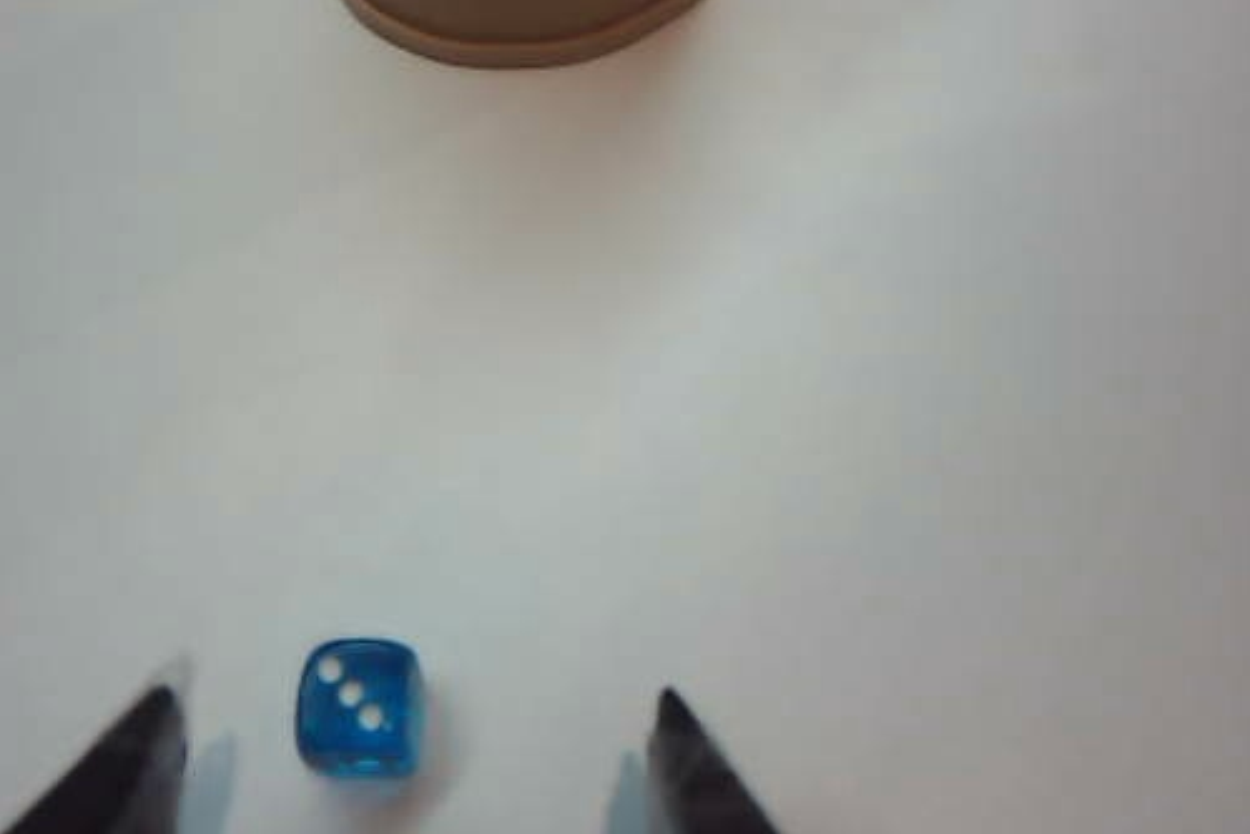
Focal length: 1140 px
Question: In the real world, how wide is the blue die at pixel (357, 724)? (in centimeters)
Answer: 1.3 centimeters

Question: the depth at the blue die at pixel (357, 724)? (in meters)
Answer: 0.116 meters

